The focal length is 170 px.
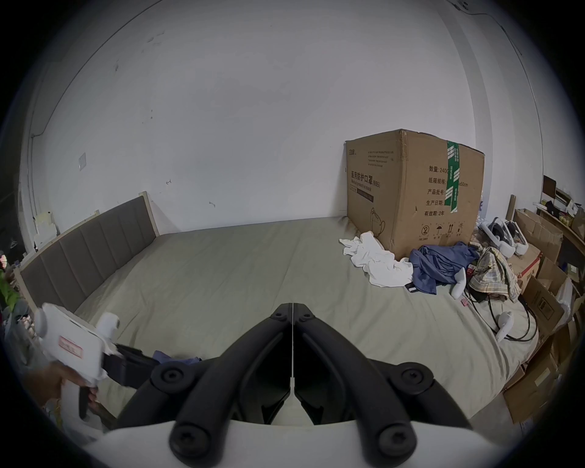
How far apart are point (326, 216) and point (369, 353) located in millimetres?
957

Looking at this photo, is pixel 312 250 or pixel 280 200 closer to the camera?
pixel 312 250

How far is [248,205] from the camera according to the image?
1130mm

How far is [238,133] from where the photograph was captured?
3.050ft

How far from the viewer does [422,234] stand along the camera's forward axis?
54.9 cm

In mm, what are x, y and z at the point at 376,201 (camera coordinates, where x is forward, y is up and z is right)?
(683, 143, 361)

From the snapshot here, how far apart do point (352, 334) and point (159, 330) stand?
0.558 meters

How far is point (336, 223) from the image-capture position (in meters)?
1.029

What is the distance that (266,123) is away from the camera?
35.84 inches

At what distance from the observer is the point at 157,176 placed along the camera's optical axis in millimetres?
1005

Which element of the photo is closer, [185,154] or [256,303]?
[256,303]

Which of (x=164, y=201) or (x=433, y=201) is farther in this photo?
(x=164, y=201)

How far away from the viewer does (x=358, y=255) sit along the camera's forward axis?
65.1 centimetres

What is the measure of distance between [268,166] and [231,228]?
1.556 ft

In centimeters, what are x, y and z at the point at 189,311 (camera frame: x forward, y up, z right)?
(45.9, -24.8, -33.0)

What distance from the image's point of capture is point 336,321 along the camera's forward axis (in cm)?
41.1

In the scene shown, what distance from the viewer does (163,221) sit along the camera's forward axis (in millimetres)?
1152

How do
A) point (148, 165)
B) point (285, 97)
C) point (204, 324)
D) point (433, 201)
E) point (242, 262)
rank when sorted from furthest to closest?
1. point (148, 165)
2. point (285, 97)
3. point (242, 262)
4. point (433, 201)
5. point (204, 324)

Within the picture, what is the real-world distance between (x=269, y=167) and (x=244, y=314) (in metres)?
0.872

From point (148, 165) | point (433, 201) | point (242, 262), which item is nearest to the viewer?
point (433, 201)

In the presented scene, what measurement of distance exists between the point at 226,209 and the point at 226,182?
0.184 metres

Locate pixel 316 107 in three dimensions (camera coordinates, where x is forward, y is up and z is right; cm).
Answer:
(87.0, 77.6, 14.5)

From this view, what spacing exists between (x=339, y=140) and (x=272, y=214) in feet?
2.165
